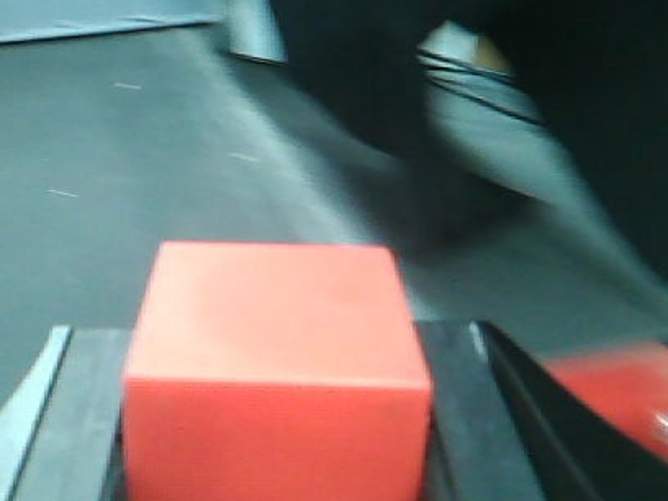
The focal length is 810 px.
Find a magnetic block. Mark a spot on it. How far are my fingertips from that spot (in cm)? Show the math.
Where the fingertips would meet: at (261, 360), depth ≈ 12.0 cm
Magnetic block: at (279, 390), depth ≈ 8.5 cm
Ahead = object depth − fingertip depth = 8.5 − 12.0 = -3.5 cm
Right of the fingertips ≈ 0.2 cm
Down from the fingertips ≈ -0.6 cm
Distance = √(ahead² + right² + down²) = √((-3.5)² + 0.2² + (-0.6)²) = 3.6 cm
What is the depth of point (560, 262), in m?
0.599
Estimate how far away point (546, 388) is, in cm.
9.6
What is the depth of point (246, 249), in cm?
11.0
